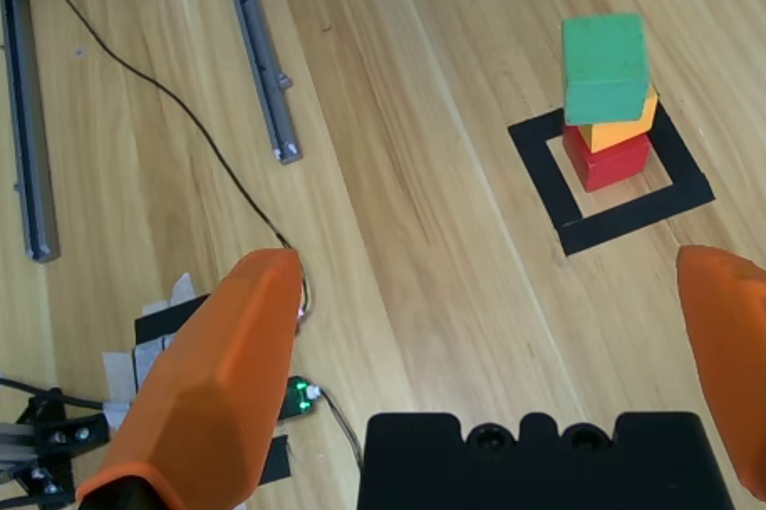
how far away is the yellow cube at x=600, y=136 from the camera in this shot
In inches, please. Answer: ~14.6 in
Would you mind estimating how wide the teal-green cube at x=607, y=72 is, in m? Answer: ~0.040 m
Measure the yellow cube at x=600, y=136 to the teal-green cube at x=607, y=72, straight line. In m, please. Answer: ~0.055 m
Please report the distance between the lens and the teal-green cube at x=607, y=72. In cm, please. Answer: ~32.2 cm
